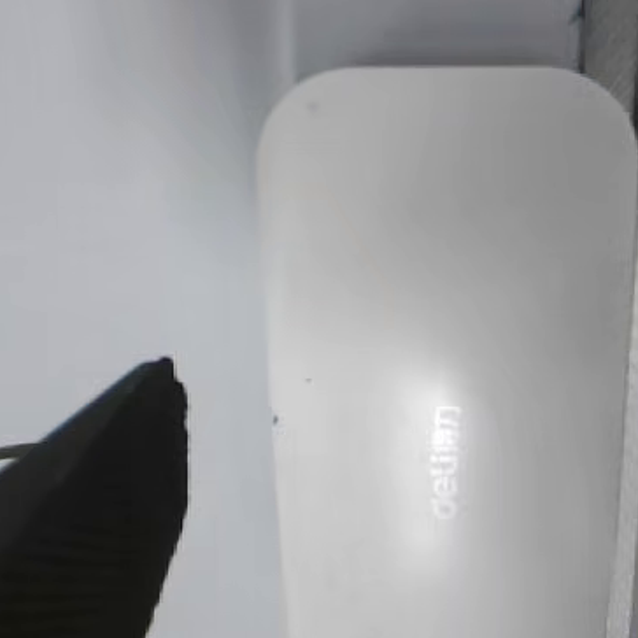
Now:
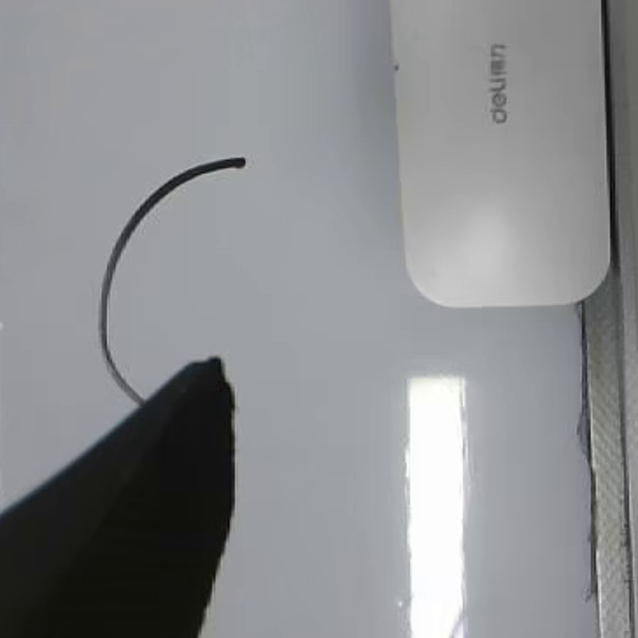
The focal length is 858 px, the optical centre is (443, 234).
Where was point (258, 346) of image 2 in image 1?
out of view
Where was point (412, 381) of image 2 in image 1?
out of view
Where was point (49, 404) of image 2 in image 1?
out of view
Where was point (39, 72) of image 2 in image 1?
out of view
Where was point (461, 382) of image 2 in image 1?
out of view
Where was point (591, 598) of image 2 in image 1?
out of view
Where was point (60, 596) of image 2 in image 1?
on the gripper
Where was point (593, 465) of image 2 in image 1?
out of view
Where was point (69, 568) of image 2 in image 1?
on the gripper
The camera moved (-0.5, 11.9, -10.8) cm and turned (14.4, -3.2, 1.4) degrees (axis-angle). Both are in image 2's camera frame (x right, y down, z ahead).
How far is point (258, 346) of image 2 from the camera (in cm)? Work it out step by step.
Match in image 1: out of view, so can't triangulate
Estimated depth ~ 29.8 cm
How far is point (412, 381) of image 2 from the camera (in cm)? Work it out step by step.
Match in image 1: out of view, so can't triangulate
Estimated depth ~ 29.5 cm
